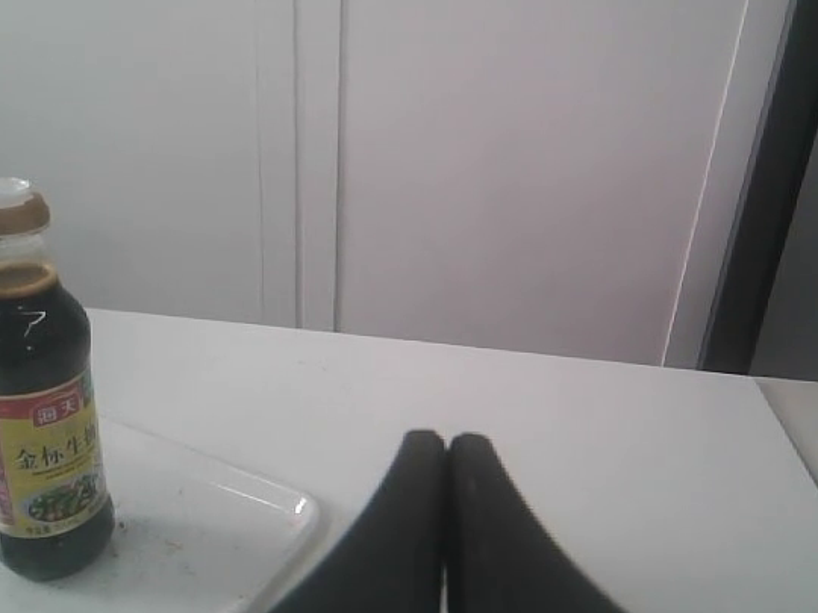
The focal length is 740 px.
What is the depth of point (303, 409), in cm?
62.9
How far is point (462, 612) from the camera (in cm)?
8.1
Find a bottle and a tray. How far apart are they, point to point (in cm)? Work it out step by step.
Bottle: at (26, 329), depth ≈ 39.1 cm
Tray: at (211, 535), depth ≈ 49.0 cm
Difference across the image ≈ 15.4 cm
Depth difference = 49.0 − 39.1 = 9.9 cm
Straight-line distance = √(difference across the image² + depth difference²) = √(15.4² + 9.9²) = 18.3 cm
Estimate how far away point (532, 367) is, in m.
0.72
